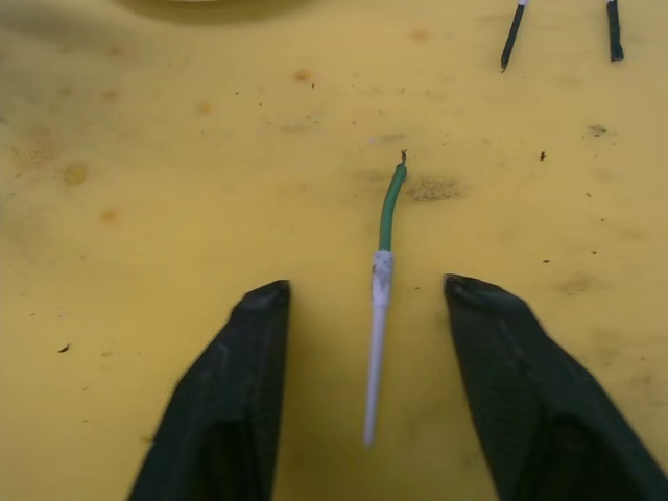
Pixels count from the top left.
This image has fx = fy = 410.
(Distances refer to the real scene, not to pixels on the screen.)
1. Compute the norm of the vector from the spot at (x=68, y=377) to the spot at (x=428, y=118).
Around 127 mm, point to point.
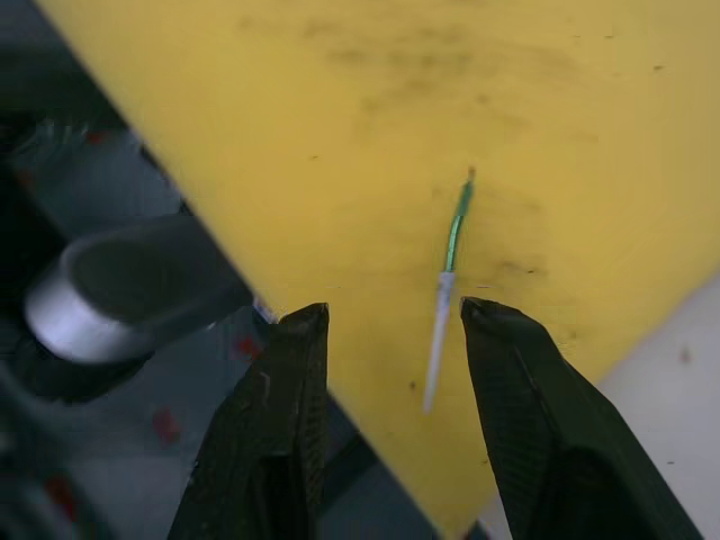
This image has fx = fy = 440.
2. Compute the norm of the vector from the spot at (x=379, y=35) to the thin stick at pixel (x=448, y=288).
Around 93 mm, point to point.
